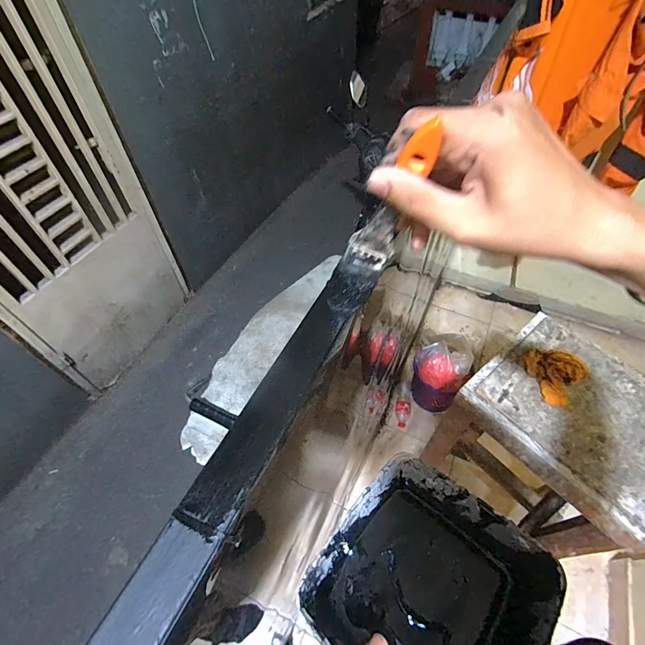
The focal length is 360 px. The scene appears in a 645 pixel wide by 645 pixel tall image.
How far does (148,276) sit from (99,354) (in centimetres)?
44.2

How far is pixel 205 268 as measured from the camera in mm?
2228

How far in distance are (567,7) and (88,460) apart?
2436mm

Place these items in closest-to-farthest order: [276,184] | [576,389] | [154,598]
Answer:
[154,598] → [576,389] → [276,184]

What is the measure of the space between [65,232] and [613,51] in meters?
1.803

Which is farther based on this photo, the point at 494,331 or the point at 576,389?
the point at 494,331

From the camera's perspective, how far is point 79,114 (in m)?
1.287

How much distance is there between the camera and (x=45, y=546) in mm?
1680

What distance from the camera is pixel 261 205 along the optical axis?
239.5 cm

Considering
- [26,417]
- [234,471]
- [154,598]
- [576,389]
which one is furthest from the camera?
[26,417]

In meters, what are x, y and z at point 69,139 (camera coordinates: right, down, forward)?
(-0.901, -0.658, 1.299)

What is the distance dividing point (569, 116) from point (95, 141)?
1.602m

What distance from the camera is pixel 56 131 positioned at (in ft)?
4.096

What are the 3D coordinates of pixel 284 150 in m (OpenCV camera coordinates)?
(-0.259, -1.177, 2.443)

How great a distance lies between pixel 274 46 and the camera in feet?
7.068

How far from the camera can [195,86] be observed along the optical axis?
5.561 feet

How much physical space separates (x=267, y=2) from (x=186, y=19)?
27.08 inches

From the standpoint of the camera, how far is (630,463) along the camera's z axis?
74.3 centimetres

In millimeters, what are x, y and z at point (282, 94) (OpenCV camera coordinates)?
(-254, -1488, 2318)

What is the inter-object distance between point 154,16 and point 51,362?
1435mm

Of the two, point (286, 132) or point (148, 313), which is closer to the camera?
point (148, 313)

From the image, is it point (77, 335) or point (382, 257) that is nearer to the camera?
point (382, 257)

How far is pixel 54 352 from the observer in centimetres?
153.3
